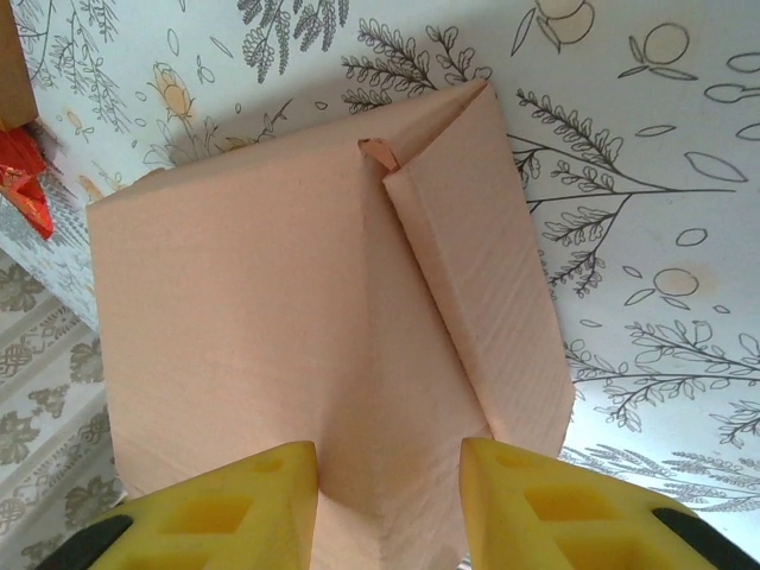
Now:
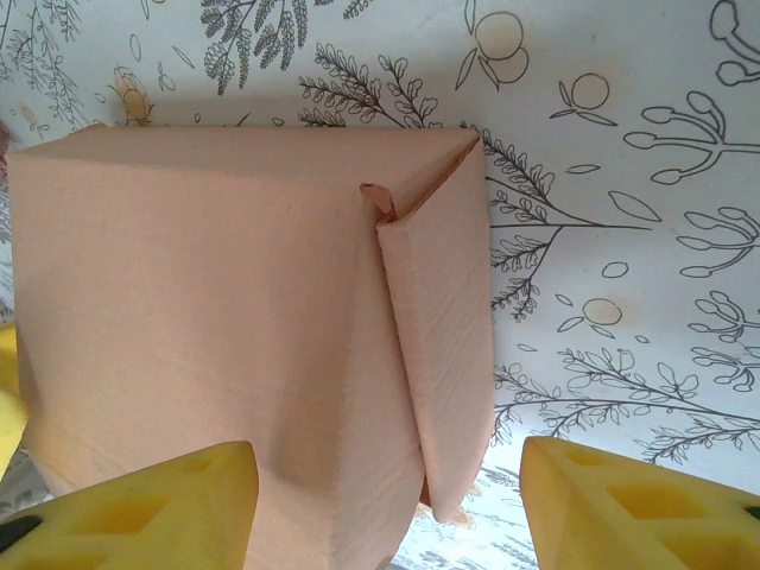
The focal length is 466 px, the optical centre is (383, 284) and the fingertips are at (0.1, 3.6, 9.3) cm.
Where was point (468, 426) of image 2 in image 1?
[538, 396]
